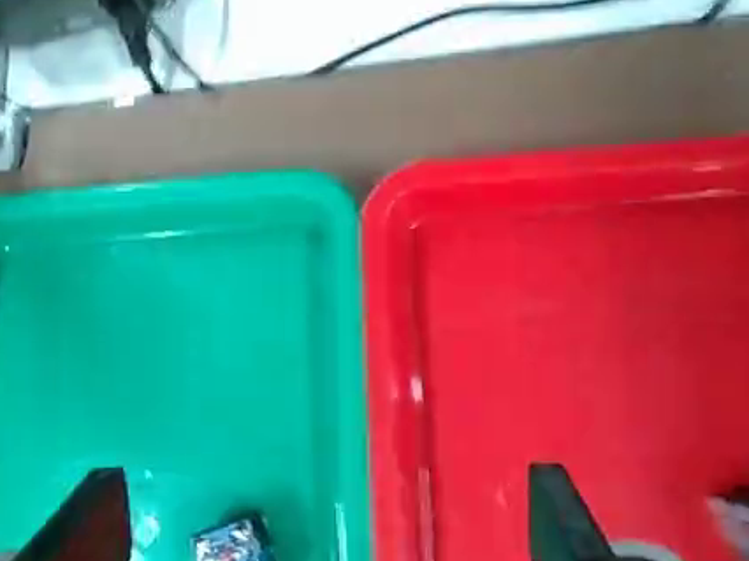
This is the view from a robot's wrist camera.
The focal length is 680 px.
Is the green tray near (164, 329) right of the gripper or left of it?
A. right
B. left
Answer: B
Are my fingertips within 10 centimetres of the red tray near (669, 320)?
A. No
B. Yes
Answer: A
Along the viewing direction, how far away is the green tray near (164, 329)?
A. 164.5 centimetres
B. 40.0 centimetres
C. 81.2 centimetres
Answer: B
